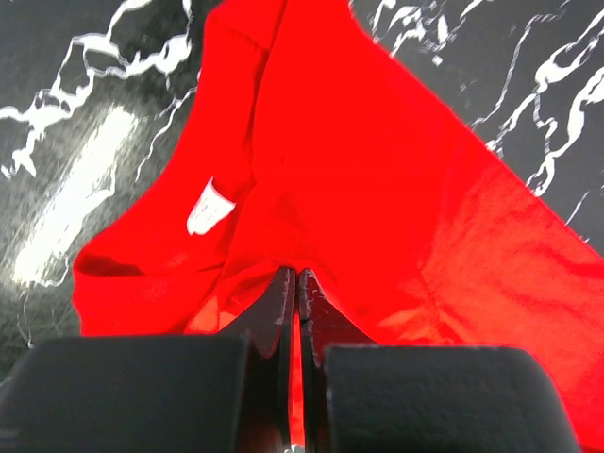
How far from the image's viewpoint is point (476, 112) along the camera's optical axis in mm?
240

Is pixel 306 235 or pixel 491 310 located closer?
pixel 306 235

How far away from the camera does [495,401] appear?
0.102ft

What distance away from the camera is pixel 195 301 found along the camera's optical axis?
0.228 m

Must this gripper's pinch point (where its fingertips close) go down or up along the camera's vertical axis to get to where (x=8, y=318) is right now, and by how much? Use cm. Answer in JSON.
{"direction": "down", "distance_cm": 3.3}

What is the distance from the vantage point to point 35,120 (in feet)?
0.602

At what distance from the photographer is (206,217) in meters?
0.203

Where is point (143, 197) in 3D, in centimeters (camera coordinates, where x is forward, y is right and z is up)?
(20.1, -8.7, 1.8)

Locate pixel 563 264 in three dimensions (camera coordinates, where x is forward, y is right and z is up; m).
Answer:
(0.296, 0.212, -0.028)

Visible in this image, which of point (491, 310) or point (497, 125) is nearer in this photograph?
point (497, 125)

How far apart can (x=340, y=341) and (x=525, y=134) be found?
24.6cm

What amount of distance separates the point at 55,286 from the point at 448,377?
0.241 meters

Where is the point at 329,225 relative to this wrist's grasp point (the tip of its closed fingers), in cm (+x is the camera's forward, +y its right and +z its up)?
(8.5, 1.9, 2.2)

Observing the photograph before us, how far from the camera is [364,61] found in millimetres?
206

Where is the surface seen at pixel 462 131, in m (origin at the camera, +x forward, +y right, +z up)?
(0.237, 0.103, 0.064)

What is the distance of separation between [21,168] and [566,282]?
0.391 meters

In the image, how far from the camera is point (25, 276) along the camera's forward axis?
0.679 ft

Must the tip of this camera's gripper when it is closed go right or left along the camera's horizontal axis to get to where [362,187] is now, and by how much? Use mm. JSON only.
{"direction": "right", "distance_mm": 39}

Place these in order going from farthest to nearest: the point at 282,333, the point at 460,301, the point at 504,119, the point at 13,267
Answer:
1. the point at 460,301
2. the point at 504,119
3. the point at 13,267
4. the point at 282,333

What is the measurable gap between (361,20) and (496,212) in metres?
0.161

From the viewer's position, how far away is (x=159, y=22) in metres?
0.182

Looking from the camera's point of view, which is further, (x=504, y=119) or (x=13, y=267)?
(x=504, y=119)

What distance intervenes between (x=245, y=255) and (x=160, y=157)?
74 millimetres

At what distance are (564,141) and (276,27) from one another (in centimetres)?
22.1

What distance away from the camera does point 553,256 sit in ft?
0.953

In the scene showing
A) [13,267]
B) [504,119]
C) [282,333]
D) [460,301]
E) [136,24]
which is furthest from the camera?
[460,301]

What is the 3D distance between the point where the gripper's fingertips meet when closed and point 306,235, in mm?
86
